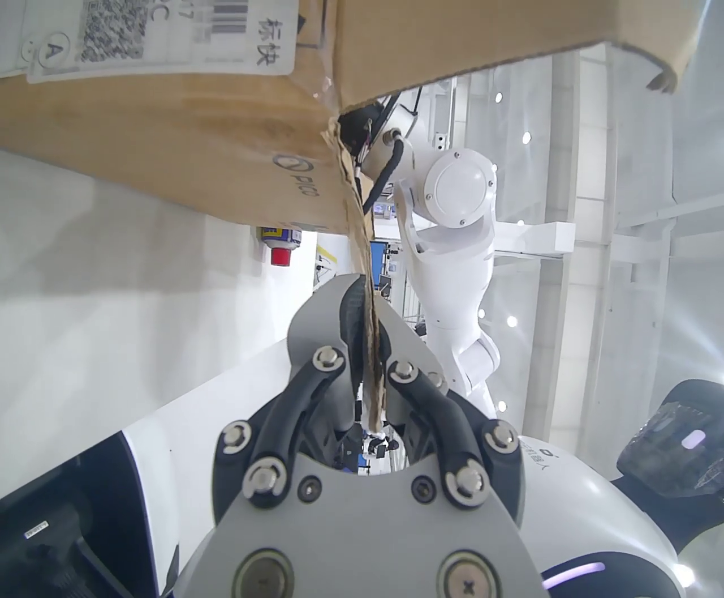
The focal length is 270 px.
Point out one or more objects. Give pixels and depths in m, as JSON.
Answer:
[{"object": "little red-capped can", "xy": [278, 244], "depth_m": 0.457}]

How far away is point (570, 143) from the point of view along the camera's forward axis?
477.3 centimetres

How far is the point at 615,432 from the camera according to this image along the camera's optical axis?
13.936 feet

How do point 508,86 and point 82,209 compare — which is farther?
point 508,86

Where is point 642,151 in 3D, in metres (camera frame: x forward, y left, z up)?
(3.965, -4.399, 2.389)

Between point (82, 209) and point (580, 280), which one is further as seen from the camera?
point (580, 280)

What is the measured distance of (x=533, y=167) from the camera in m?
5.304

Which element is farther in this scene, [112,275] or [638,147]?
[638,147]

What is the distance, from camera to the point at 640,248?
4184 mm

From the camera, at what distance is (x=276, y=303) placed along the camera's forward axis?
0.568 meters

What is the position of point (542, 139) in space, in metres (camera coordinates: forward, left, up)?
(5.121, -3.387, 3.138)

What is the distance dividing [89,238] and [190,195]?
7.4 cm

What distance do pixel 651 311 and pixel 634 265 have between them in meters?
0.808

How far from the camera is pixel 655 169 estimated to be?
3.774m

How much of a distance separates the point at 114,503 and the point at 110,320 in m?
0.598

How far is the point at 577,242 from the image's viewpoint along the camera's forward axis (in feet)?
15.343

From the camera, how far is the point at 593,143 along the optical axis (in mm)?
4470

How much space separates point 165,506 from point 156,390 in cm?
61.1
